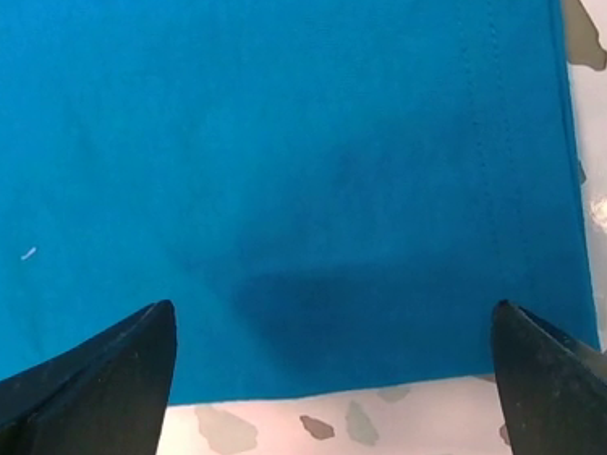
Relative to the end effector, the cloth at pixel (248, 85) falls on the left.
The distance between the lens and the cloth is 16 cm.
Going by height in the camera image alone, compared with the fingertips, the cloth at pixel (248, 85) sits higher.
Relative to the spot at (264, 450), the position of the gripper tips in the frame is higher.
